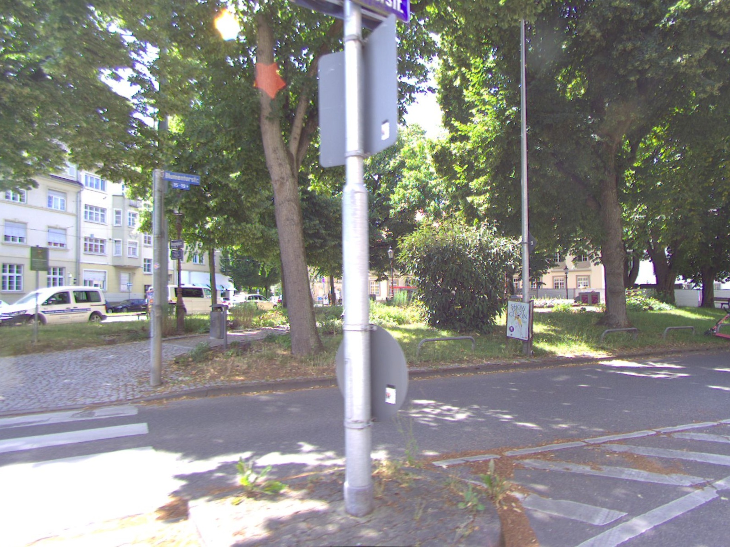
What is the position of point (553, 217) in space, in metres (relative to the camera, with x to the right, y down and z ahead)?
(7.67, -2.19, 18.19)

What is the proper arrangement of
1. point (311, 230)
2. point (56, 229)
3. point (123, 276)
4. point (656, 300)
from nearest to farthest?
point (656, 300) → point (311, 230) → point (56, 229) → point (123, 276)

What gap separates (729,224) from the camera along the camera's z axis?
36046 mm

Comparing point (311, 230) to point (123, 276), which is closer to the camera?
point (311, 230)

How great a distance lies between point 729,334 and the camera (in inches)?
571

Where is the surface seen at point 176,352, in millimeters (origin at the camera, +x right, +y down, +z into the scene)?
(-3591, 1441, 8597)

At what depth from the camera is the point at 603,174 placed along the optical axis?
1321 cm

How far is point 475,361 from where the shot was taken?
30.7ft

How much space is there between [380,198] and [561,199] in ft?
80.2

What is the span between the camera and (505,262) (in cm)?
1273

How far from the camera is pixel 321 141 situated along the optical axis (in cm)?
307

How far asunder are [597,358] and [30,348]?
12.5 metres

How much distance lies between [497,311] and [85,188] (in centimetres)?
4565

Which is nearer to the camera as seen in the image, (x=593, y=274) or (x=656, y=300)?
(x=656, y=300)

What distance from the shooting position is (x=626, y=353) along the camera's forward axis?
1139 centimetres

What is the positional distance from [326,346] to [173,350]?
297 centimetres

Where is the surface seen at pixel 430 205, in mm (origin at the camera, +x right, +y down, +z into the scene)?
(4657, -4620, 31904)

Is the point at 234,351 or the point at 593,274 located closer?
the point at 234,351

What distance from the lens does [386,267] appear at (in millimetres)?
48470

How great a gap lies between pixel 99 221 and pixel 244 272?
1762cm

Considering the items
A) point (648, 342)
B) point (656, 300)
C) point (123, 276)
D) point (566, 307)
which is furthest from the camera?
point (123, 276)

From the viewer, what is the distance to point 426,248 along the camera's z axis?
13068mm

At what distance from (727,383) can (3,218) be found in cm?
4773
